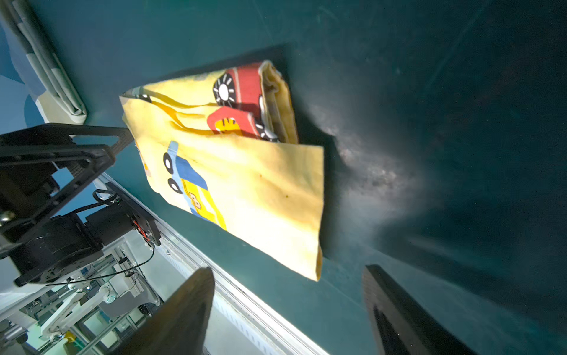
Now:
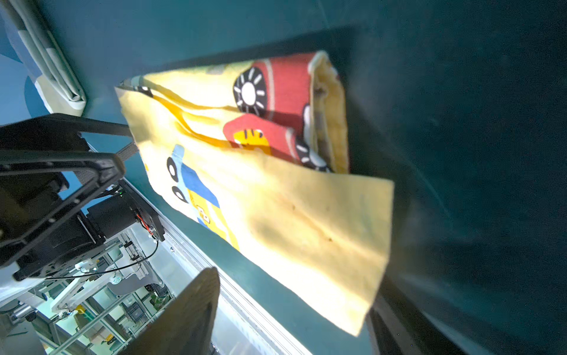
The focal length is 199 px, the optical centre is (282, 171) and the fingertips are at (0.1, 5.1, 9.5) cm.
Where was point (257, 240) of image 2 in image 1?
[238, 210]
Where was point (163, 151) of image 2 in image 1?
[160, 148]
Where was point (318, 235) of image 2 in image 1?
[278, 194]
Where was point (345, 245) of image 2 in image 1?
[296, 198]
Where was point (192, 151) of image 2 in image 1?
[184, 144]
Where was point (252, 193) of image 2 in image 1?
[231, 170]
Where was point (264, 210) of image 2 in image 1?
[240, 183]
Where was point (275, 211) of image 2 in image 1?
[248, 182]
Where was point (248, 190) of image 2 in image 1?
[228, 168]
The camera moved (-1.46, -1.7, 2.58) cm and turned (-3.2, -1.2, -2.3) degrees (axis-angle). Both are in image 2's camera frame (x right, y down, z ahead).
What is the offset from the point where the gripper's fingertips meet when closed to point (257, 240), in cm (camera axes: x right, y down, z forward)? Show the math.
Match in image 1: (238, 210)
Lens distortion: small
With the camera's turn undone = (238, 210) rotated by (3.2, 1.2, 2.3) degrees = (241, 197)
Shift in y = 197 - 240 = -43 px
Pixels from centre = 197 - 171 = 26 px
Depth = (focal length × move down - pixels from centre × move ahead) / shift = (199 × (-1.7) - 26 × 2.58) / (-43) = (-338.3 - 67.08) / (-43) = -405.38 / (-43) = 9.4 cm
Right of the camera ≈ -1.2 cm
Down from the camera ≈ 3.0 cm
Offset = (right, down, depth) - fingertips = (-1.2, 3.0, 9.4) - (0.1, 5.1, 9.5) = (-1.3, -2.1, -0.1) cm
Would closing now pinch that exact spot? no
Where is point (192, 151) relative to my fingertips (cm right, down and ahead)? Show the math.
Match in image 1: (184, 144)
Lens distortion: small
With the camera's turn undone = (184, 144) rotated by (3.2, 1.2, 2.3) degrees = (190, 129)
Shift in y = 129 - 151 = -22 px
Pixels from centre = 129 - 171 = -42 px
Depth = (focal length × move down - pixels from centre × move ahead) / shift = (199 × (-1.7) - (-42) × 2.58) / (-22) = (-338.3 - (-108.36)) / (-22) = -229.94 / (-22) = 10.5 cm
Right of the camera = (x - centre x) × depth / focal length = (192 - 282) × 10.5 / 199 = -4.7 cm
Down from the camera = (y - centre y) × depth / focal length = (151 - 171) × 10.5 / 199 = -1.1 cm
Offset = (right, down, depth) - fingertips = (-4.7, -1.1, 10.5) - (0.1, 5.1, 9.5) = (-4.8, -6.2, 1.0) cm
Would closing now pinch that exact spot? no
